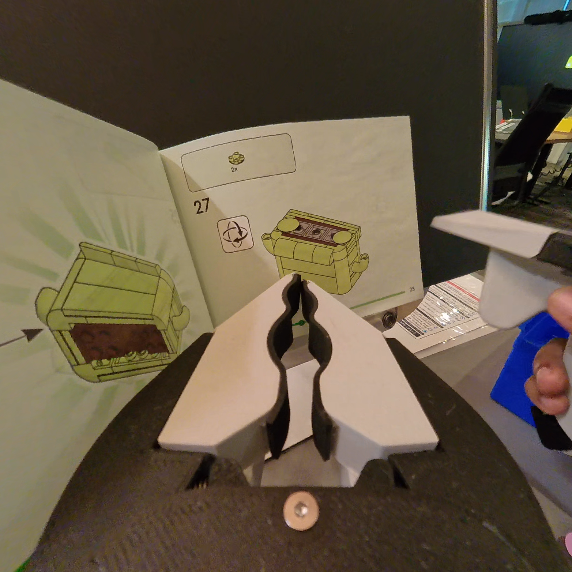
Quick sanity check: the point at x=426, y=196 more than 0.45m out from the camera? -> No
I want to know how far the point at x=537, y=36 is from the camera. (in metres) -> 4.196
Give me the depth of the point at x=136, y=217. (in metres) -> 0.121
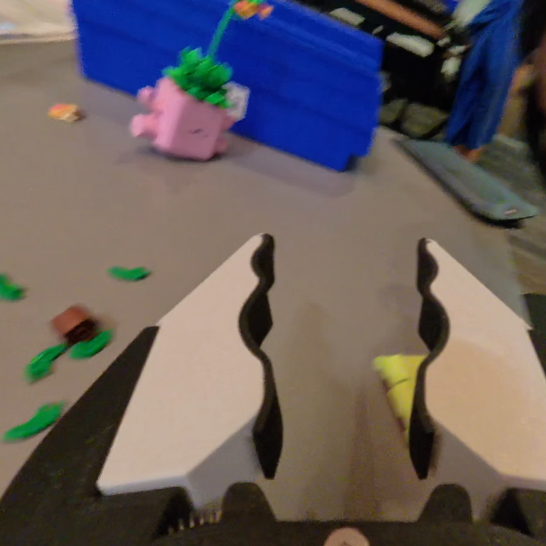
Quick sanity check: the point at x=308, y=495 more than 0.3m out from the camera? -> No
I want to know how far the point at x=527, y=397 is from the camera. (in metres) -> 0.067
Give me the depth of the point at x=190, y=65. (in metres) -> 0.317
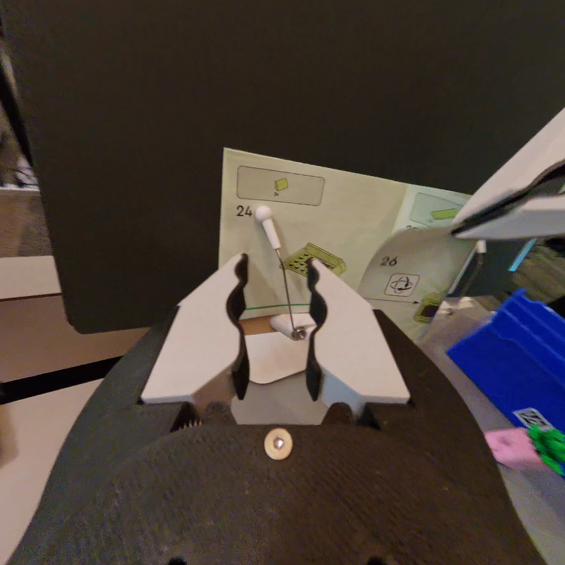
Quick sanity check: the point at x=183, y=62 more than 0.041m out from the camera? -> Yes
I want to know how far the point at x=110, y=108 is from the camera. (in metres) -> 0.089
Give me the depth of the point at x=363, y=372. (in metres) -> 0.069
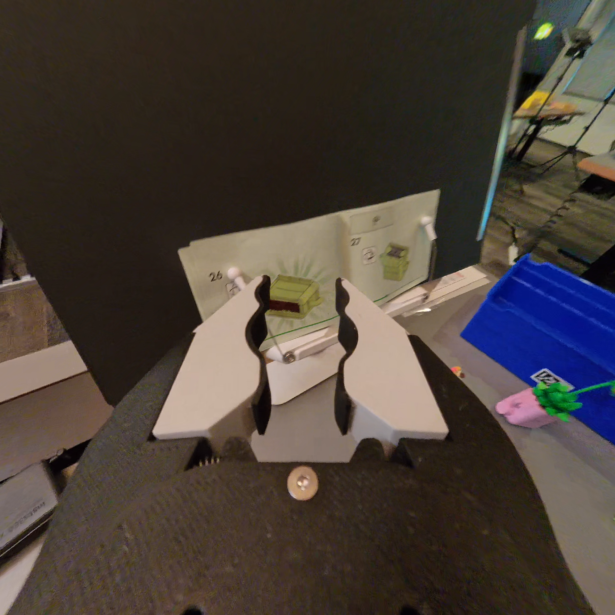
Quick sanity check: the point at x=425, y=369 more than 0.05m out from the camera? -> Yes
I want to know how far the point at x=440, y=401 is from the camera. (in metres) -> 0.070
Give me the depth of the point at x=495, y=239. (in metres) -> 2.224
